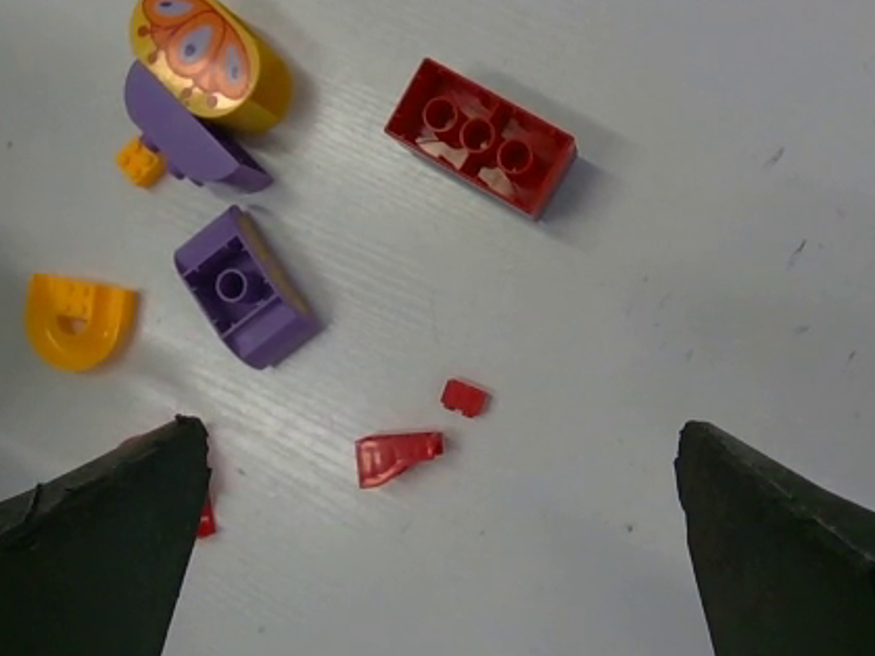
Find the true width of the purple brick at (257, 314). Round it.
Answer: 3 cm
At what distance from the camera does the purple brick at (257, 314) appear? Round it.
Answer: 33 cm
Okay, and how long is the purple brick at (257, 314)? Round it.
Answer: 6 cm
